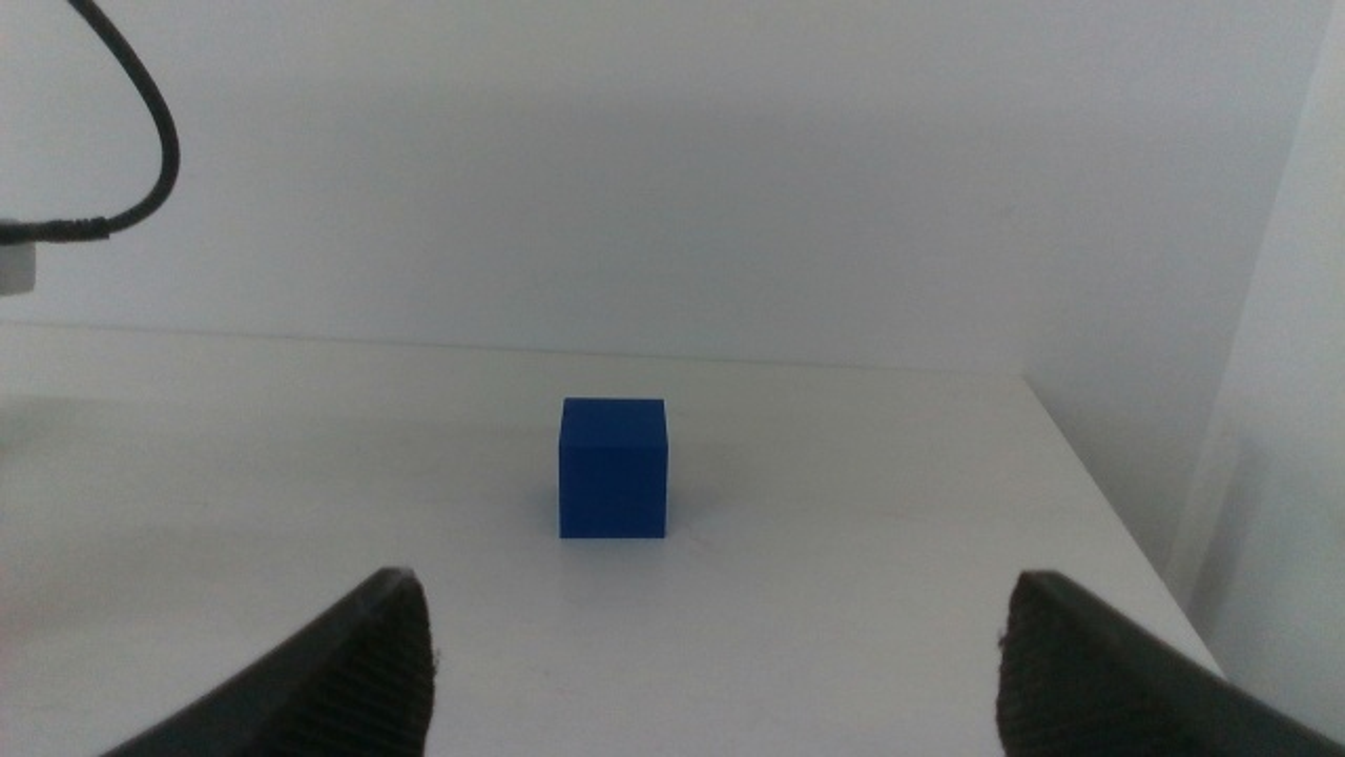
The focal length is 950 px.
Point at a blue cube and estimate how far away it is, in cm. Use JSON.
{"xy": [614, 430], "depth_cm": 44.4}
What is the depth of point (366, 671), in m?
0.095
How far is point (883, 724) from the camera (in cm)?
35.0
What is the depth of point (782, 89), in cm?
59.1
